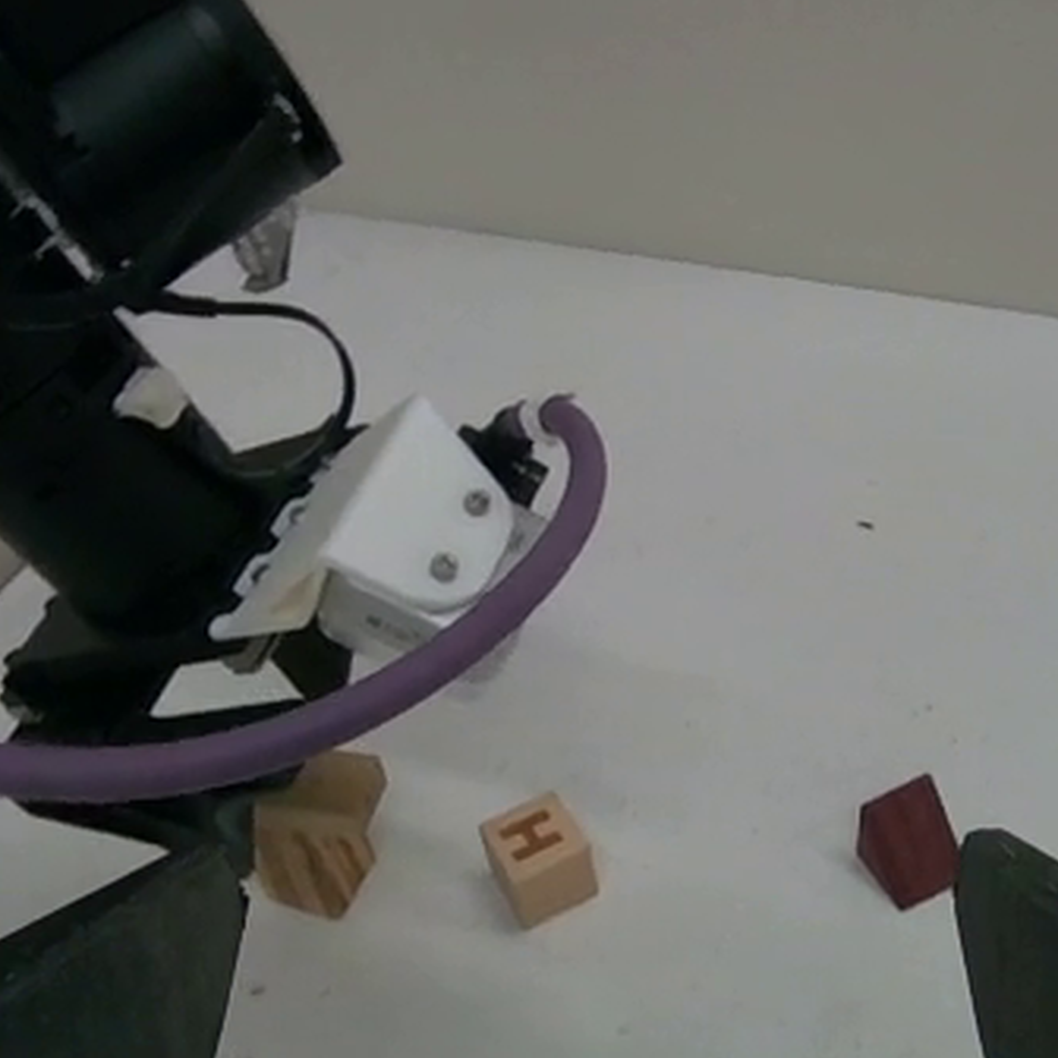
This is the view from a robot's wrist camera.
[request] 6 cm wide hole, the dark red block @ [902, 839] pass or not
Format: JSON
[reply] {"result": true}
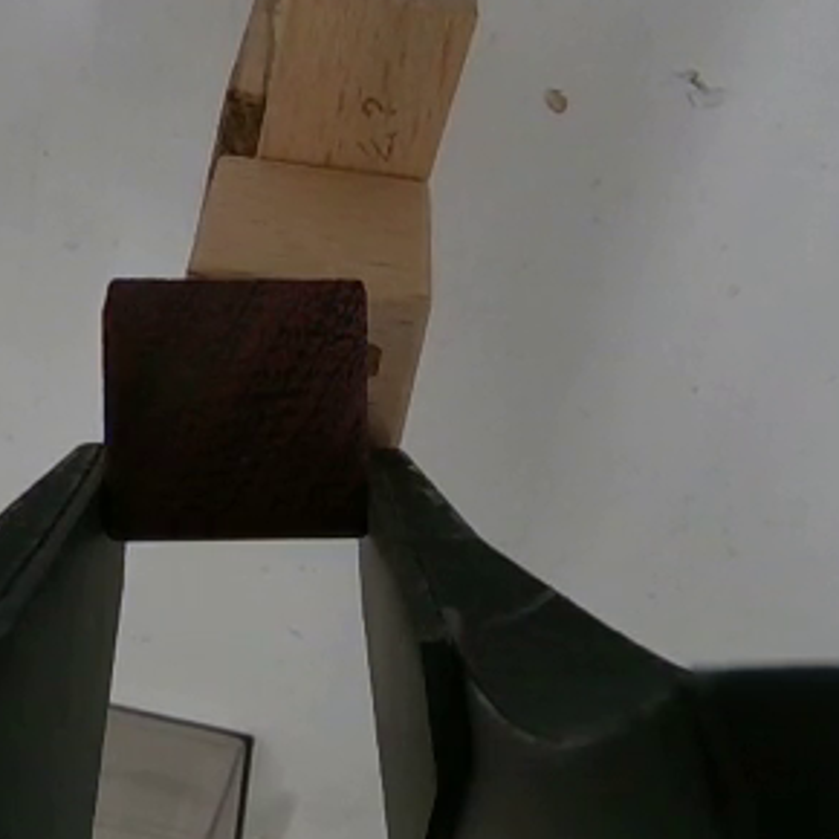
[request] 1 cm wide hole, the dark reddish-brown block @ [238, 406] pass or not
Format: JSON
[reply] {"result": false}
